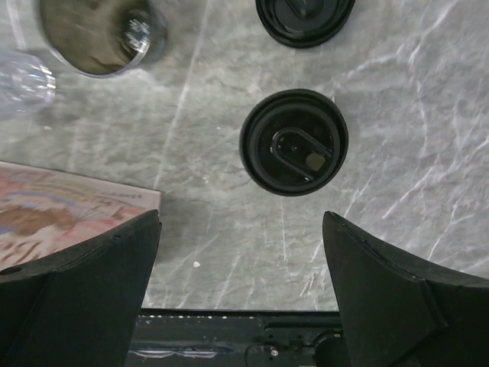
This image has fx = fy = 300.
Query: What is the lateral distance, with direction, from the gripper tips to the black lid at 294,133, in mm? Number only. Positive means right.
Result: +39
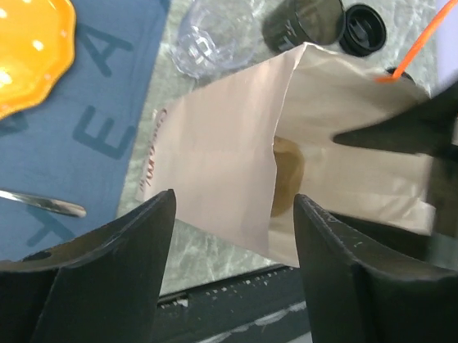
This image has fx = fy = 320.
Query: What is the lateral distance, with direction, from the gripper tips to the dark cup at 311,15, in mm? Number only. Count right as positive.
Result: +96
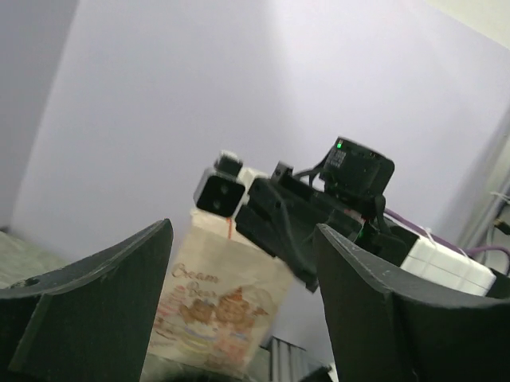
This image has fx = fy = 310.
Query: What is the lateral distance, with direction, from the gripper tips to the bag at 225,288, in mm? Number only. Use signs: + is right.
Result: -46
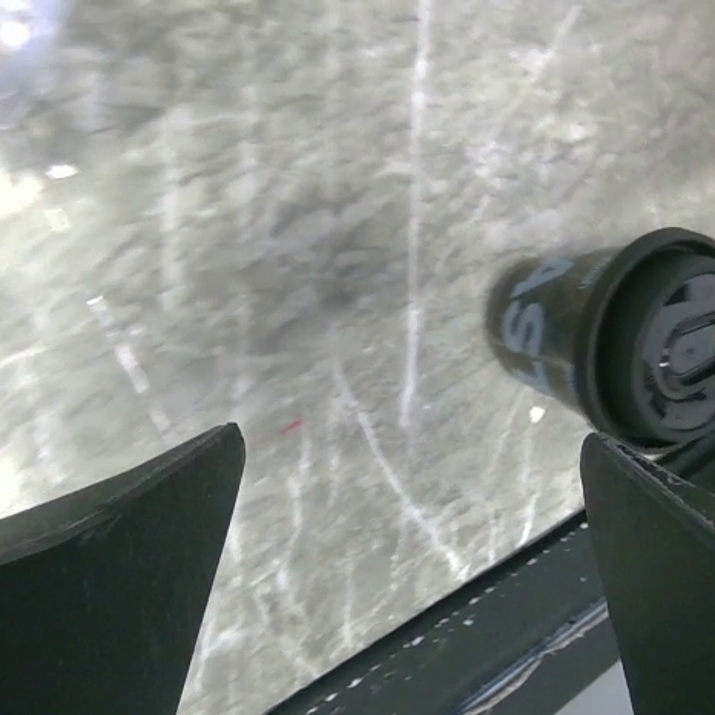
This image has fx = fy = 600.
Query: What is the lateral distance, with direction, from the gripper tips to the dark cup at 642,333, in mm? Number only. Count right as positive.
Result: +79
